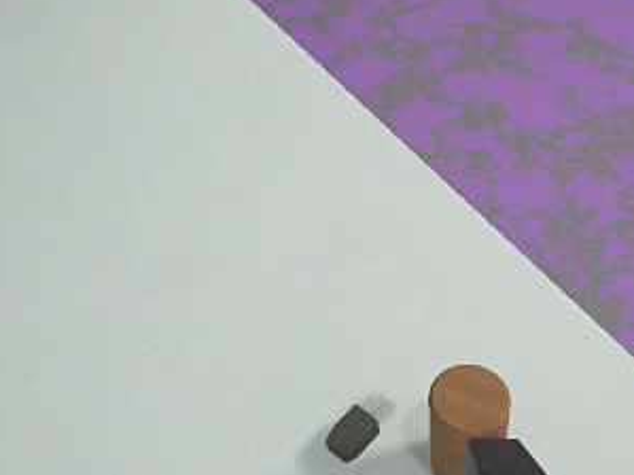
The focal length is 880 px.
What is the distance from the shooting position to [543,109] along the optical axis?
4.920 feet

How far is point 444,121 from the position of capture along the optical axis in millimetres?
1506

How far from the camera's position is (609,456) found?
38.1cm

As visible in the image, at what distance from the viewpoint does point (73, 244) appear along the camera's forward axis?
49.5 centimetres

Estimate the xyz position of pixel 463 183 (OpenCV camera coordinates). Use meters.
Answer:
(0.232, -0.086, 1.409)

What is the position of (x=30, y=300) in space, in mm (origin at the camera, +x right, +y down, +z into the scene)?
(-154, 33, 472)

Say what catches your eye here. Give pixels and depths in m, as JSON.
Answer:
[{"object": "cylinder", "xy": [463, 416], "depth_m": 0.339}, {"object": "plug", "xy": [361, 425], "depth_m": 0.390}]

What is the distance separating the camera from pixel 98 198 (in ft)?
1.70

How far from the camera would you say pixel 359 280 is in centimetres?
45.7

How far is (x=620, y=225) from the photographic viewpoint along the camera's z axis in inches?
51.92

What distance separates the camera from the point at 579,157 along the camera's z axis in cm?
141.7
